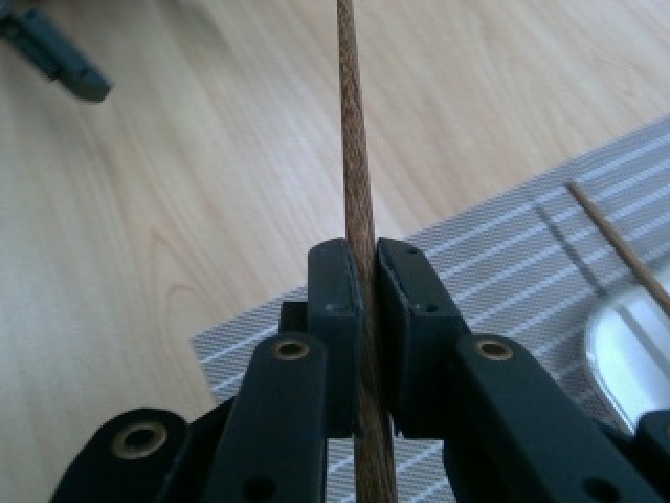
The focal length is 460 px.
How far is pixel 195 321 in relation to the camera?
206mm

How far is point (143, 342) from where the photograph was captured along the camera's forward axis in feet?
0.657

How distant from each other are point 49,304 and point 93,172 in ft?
0.232

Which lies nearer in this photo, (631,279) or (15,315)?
(15,315)

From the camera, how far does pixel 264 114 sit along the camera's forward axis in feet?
0.825

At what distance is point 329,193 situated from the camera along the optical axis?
0.773 feet

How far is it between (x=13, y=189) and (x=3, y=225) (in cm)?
2.0

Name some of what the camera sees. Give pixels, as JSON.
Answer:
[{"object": "brown chopstick", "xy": [359, 198]}]

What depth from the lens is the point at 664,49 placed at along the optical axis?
0.293 meters

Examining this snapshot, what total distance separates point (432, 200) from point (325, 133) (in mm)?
68

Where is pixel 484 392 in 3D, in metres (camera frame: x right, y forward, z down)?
(0.020, 0.061, 0.019)

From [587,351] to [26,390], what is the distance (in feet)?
0.810

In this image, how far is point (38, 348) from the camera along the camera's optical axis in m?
0.195

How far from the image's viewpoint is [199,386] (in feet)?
0.640

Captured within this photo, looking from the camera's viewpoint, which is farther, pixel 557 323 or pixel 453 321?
pixel 557 323

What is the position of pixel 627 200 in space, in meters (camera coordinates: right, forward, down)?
(0.156, 0.247, -0.028)

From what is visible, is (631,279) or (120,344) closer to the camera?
(120,344)

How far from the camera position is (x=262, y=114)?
0.252m
